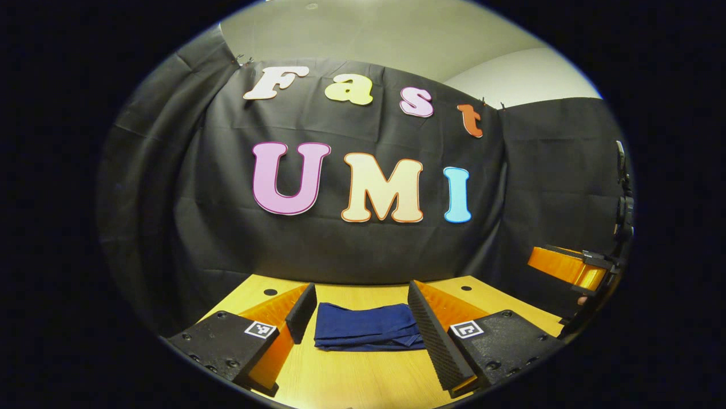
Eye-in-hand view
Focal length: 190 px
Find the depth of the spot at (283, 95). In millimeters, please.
Its depth is about 639 mm.
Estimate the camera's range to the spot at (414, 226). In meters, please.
Looks like 0.739 m.
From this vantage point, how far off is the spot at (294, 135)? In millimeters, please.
The depth is 660 mm.
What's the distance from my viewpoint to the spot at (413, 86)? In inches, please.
I'd say 30.9 in.
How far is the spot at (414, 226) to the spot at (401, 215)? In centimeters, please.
Approximately 8.2 cm.
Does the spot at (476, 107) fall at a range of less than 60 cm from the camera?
No
